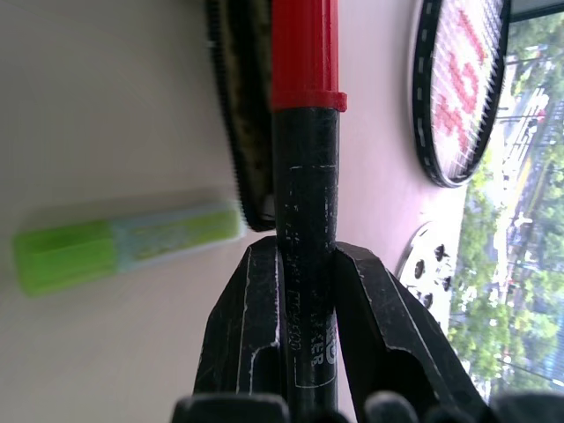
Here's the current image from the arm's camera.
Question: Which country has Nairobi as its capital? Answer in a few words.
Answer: Kenya

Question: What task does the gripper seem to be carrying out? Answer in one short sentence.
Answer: It seems to be picking up or moving a pen above a table.

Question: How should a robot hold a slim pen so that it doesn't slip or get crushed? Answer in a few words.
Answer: Firmly but gently, around the barrel

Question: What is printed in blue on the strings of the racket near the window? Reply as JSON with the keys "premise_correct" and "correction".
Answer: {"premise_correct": false, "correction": "The print on the racket's strings is red, not blue."}

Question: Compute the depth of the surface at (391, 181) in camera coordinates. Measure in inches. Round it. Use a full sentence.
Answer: Seen from the camera, the surface at (391, 181) lies at a depth of 13 in.

